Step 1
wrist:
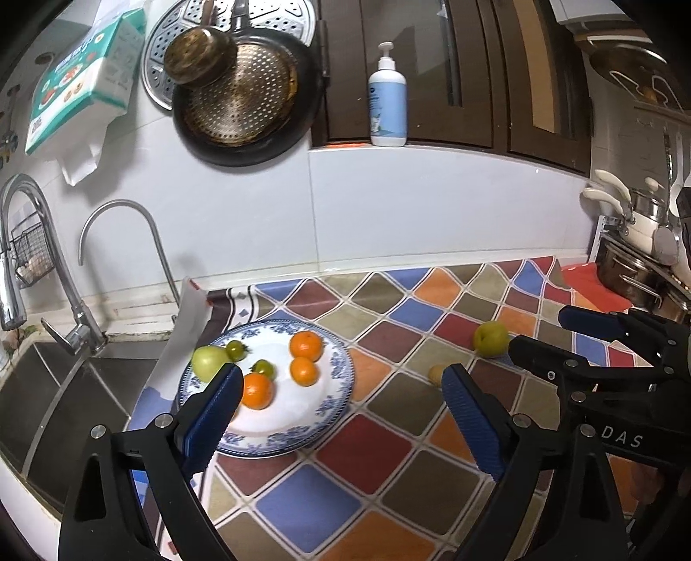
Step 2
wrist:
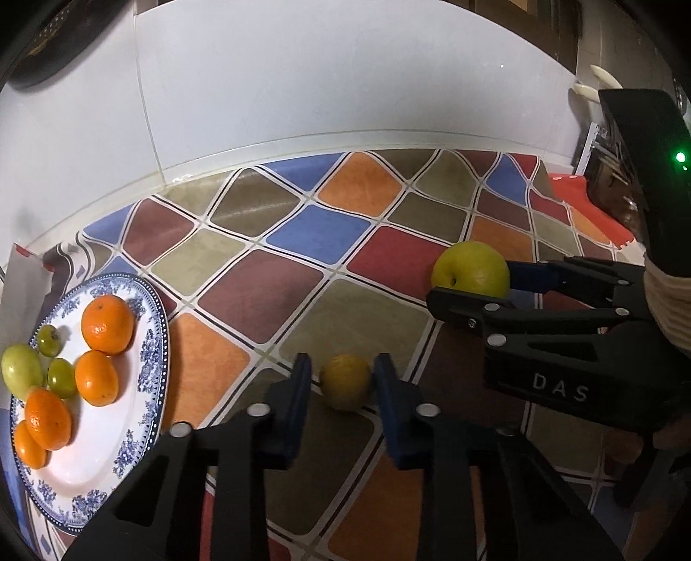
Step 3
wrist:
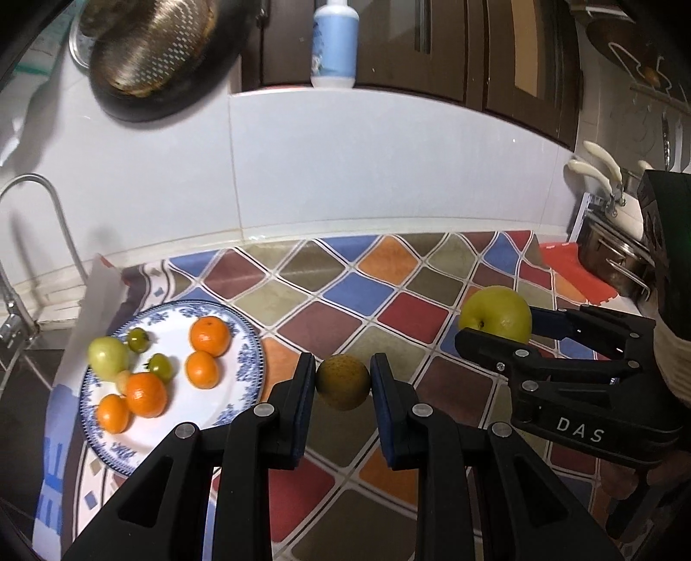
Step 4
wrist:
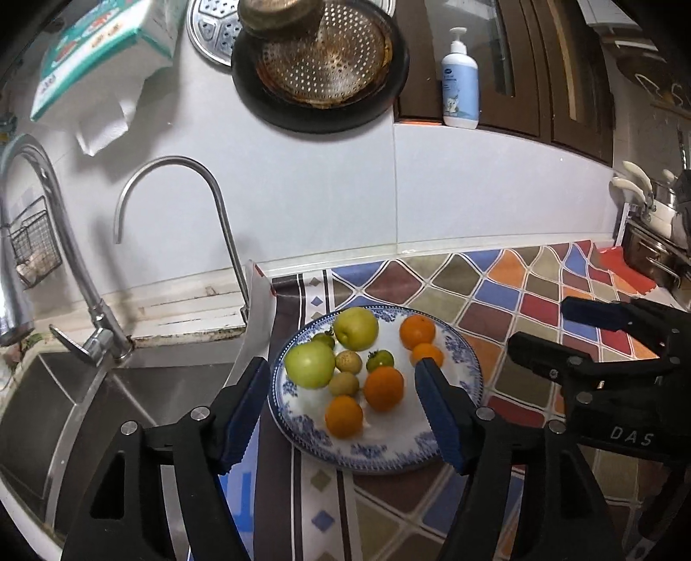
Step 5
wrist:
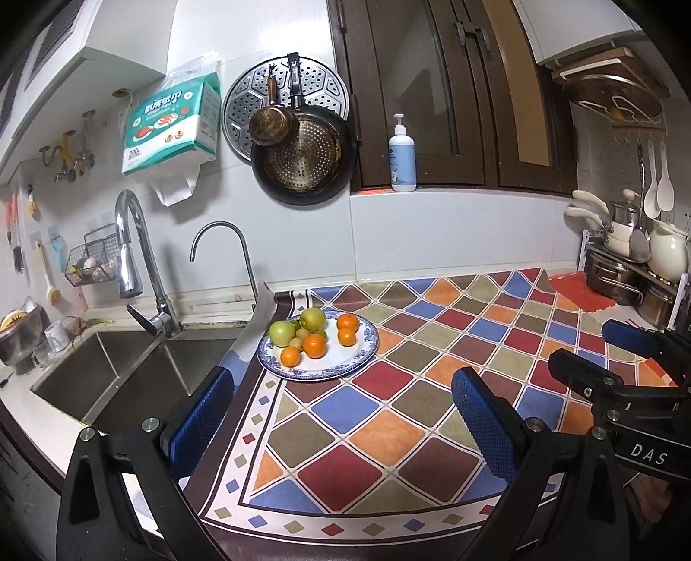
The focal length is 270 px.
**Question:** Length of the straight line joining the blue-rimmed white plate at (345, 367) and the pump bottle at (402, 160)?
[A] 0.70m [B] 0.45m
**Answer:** B

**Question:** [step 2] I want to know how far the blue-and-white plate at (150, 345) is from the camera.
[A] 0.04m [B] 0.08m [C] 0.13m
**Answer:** C

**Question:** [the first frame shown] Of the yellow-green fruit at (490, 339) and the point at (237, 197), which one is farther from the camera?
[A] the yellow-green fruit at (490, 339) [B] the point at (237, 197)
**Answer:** B

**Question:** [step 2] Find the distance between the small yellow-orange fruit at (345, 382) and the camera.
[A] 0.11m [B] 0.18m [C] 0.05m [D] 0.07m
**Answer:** A

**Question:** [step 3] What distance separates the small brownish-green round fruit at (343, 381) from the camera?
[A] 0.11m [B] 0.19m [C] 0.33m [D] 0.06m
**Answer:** A

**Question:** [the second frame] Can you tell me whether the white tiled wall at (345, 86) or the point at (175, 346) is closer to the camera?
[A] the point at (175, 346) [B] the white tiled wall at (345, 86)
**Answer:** A

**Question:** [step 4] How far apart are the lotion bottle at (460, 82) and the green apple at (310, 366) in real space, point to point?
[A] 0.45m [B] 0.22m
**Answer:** A

